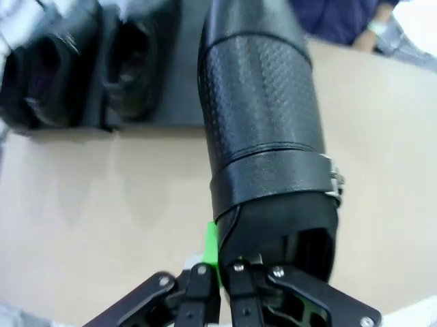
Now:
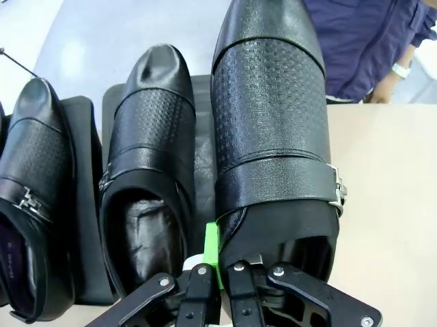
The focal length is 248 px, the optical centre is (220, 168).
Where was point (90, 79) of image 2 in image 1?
hidden
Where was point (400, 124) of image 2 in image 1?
[367, 64]
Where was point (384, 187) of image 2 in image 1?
[340, 102]
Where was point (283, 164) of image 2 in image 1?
moved
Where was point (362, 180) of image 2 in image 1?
[318, 91]
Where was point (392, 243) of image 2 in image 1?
[345, 147]
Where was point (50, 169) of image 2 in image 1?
[85, 34]
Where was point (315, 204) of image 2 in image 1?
on the gripper
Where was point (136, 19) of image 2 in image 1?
out of view
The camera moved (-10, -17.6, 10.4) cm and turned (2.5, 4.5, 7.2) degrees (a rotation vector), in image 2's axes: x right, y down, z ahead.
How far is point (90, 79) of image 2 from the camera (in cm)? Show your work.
In image 1: hidden, so can't triangulate
Depth ≈ 152.5 cm
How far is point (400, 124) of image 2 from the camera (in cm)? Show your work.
In image 1: (367, 64)
Lens distortion: too large to triangulate
Depth ≈ 42.5 cm
